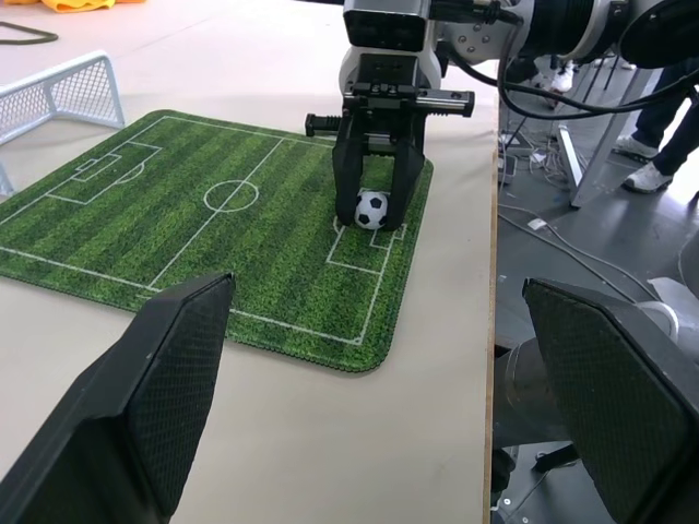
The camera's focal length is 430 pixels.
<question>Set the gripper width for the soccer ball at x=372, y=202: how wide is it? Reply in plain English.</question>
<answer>About 1.7 centimetres, judging by the image.</answer>
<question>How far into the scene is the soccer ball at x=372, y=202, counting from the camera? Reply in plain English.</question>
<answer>Maybe 24.0 centimetres.</answer>
